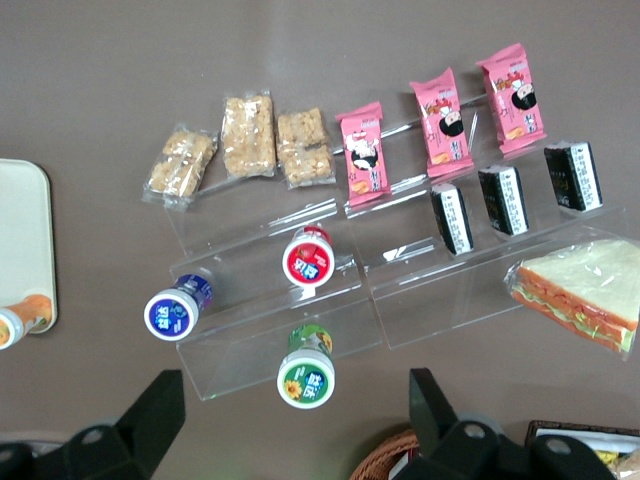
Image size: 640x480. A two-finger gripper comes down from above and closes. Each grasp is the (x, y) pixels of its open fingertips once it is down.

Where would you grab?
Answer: [[337, 167], [387, 151]]

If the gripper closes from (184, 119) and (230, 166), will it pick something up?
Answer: No

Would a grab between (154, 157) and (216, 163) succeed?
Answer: Yes

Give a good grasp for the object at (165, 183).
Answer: [[153, 154], [211, 180]]

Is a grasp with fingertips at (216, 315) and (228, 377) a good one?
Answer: No

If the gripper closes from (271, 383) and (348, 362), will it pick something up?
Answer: Yes

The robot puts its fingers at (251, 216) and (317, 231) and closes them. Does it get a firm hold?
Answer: No

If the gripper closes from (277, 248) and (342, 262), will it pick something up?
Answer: Yes

